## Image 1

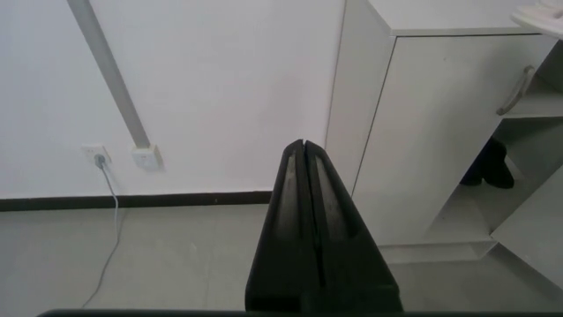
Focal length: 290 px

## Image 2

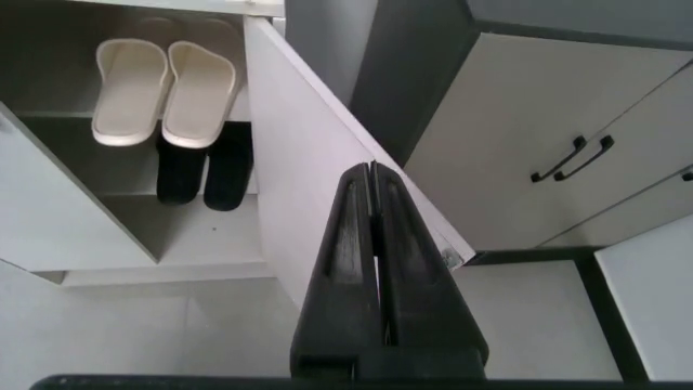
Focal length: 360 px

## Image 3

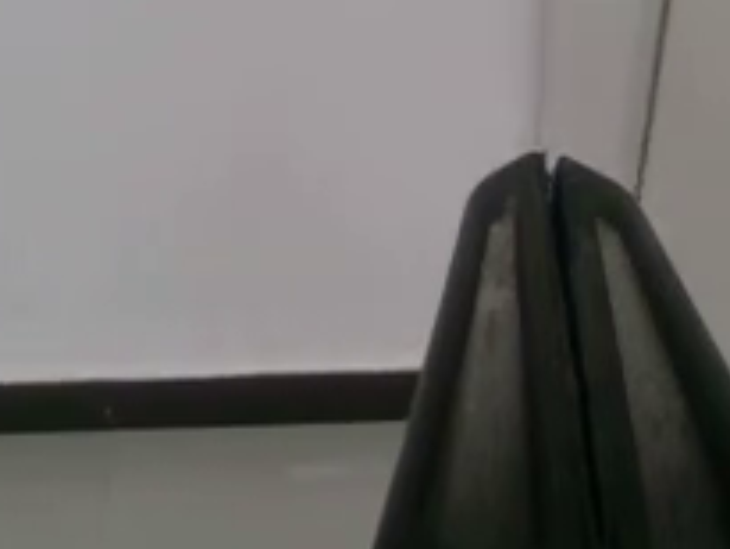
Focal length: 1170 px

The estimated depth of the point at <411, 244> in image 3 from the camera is 89.2 centimeters.
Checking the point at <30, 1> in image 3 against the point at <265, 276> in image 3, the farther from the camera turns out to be the point at <265, 276> in image 3.
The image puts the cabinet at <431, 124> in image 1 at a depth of 47.5 centimeters.
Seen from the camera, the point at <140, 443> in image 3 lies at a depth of 104.6 centimeters.
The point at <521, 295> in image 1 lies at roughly 85.4 centimeters from the camera.
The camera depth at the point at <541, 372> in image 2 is 102.2 centimeters.
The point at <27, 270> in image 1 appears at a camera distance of 88.2 centimeters.
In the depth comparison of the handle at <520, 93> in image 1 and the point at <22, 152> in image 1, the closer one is the handle at <520, 93> in image 1.
